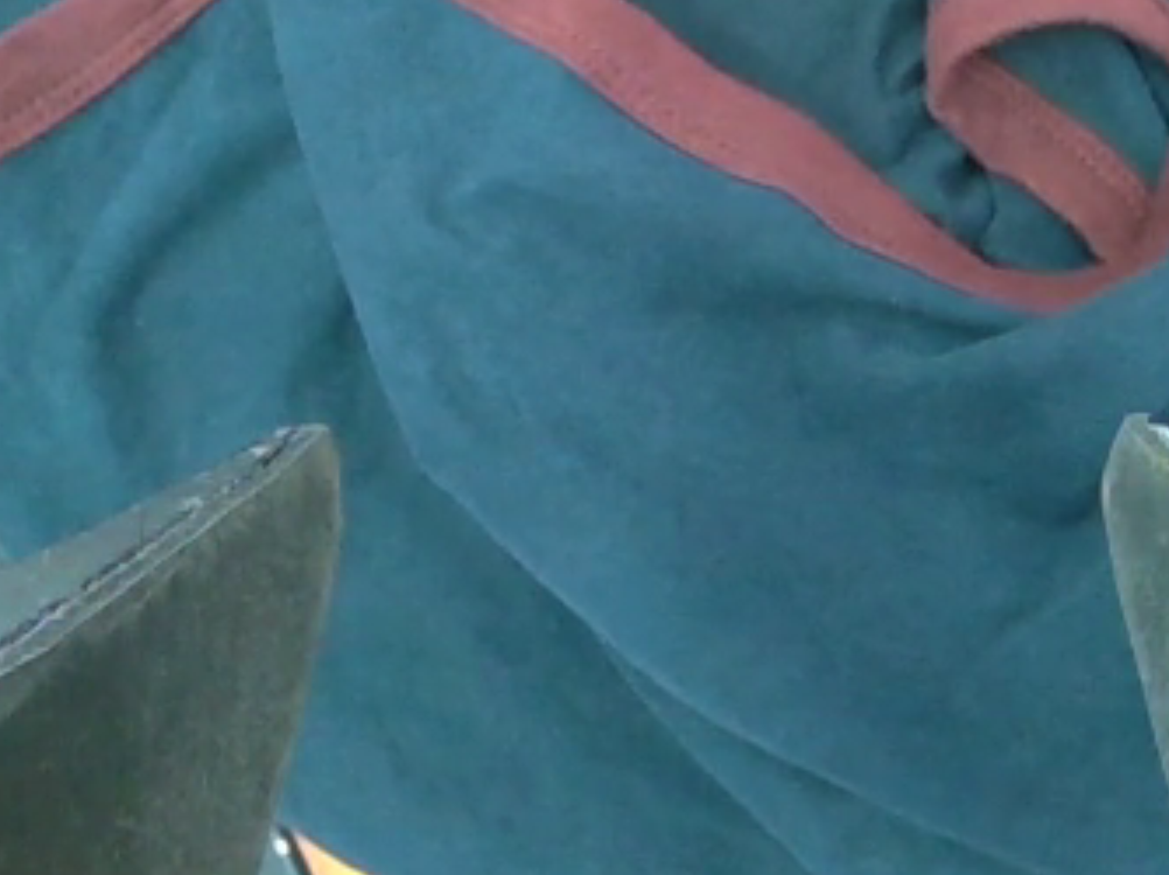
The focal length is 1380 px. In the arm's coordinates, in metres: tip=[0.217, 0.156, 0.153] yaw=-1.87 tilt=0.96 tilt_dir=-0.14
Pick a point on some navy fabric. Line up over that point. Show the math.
Navy fabric: at (729, 687)
Where the gripper would land: (840, 430)
Gap right in the picture ≈ -0.018 m
Gap up in the picture ≈ -0.042 m
Picture right, in the arm's axes = (cos(yaw), sin(yaw)) = (cos(-1.87), sin(-1.87)) = (-0.295, -0.956)
Picture up, in the arm's axes = (-sin(yaw), cos(yaw)) = (0.956, -0.295)
Move = gap right · picture right + gap up · picture up = -0.018 · (-0.295, -0.956) + (-0.042) · (0.956, -0.295) = (-0.035, 0.030) m
Target = tip + move = (0.217, 0.156) + (-0.035, 0.030) = (0.182, 0.186) m
Length of the move = √((-0.035)² + 0.030²) = 0.046 m
Lined up to begin with (within 0.02 m)? 0.046 ≥ 0.02, so no
